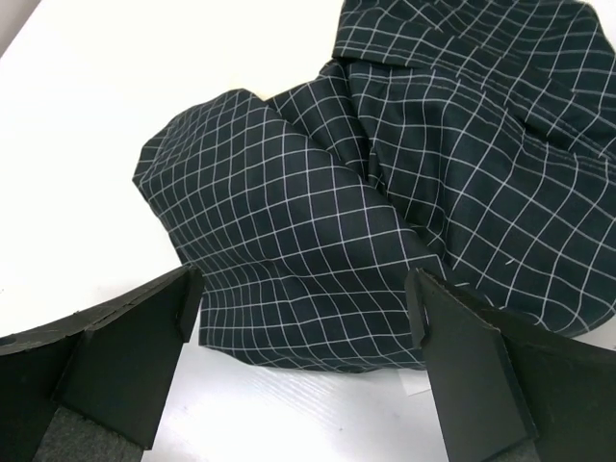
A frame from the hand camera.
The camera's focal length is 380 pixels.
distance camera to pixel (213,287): 35 cm
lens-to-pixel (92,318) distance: 9 cm
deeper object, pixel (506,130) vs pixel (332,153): pixel (332,153)
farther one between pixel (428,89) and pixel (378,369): pixel (378,369)
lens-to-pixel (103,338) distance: 9 cm
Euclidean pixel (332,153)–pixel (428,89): 7 cm
